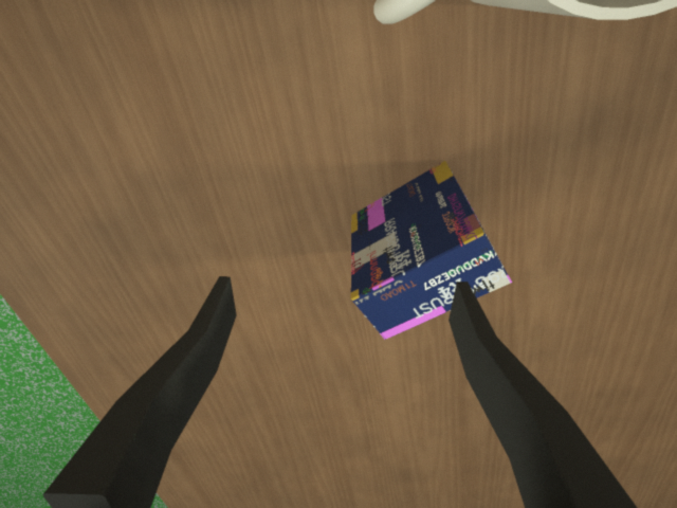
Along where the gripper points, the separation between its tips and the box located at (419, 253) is 5.6 cm.
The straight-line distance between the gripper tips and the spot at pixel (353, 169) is 14.0 cm.
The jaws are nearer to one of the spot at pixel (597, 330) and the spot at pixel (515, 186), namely the spot at pixel (515, 186).
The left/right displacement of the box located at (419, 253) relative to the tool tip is 3.7 cm right.
